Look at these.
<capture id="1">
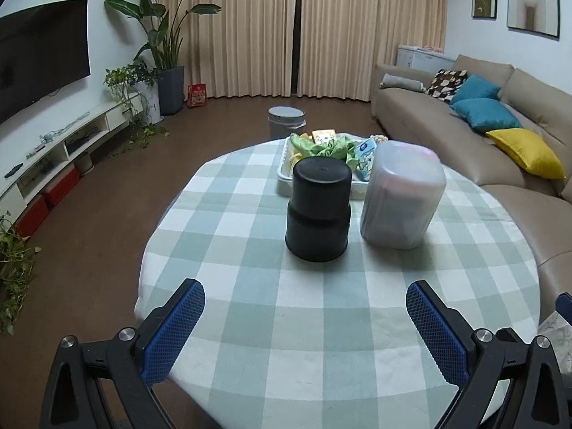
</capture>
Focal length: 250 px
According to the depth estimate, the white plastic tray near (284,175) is 43.9 cm from the camera.
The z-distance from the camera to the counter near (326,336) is 23.4 cm.
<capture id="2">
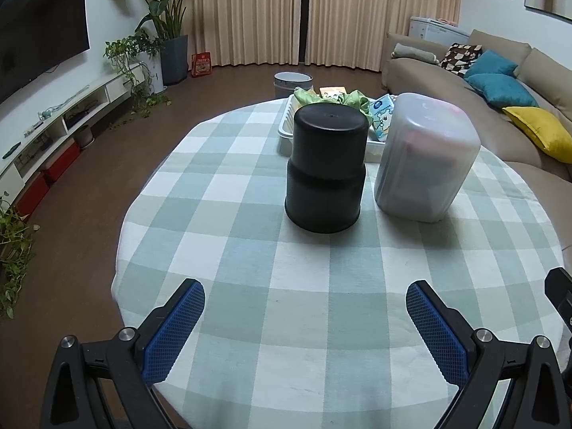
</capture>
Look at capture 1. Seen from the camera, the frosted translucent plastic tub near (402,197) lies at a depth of 27.3 cm.
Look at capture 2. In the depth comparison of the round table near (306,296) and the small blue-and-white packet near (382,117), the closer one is the round table.
